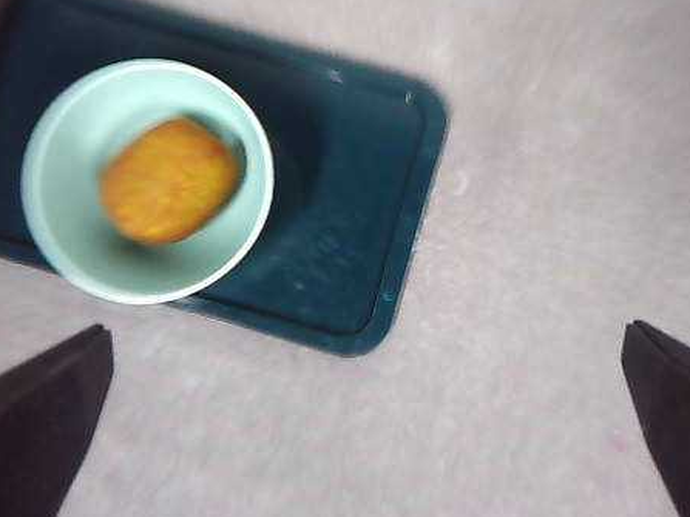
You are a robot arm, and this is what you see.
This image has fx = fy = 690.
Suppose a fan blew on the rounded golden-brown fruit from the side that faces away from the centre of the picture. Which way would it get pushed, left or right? right
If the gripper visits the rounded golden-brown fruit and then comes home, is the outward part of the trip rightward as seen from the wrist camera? no
